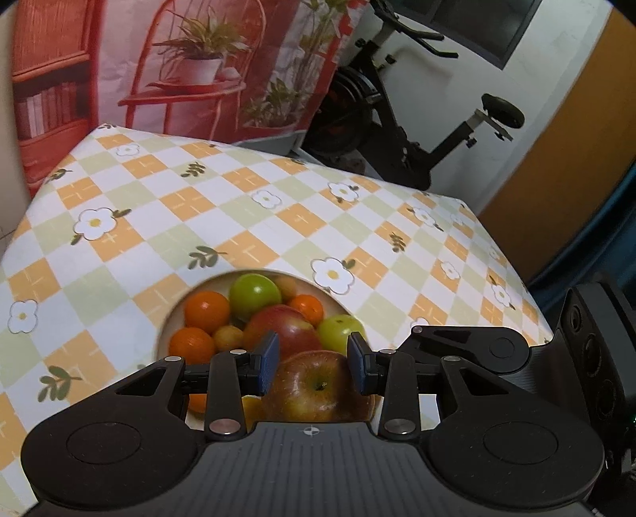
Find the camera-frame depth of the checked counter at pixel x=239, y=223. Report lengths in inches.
~14.2 in

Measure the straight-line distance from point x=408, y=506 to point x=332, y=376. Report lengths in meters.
~0.110 m

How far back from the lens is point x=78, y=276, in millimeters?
~227 mm

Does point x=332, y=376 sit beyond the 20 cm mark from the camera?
nope

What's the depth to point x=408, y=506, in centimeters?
~3.7 cm

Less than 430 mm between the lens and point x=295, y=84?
nope

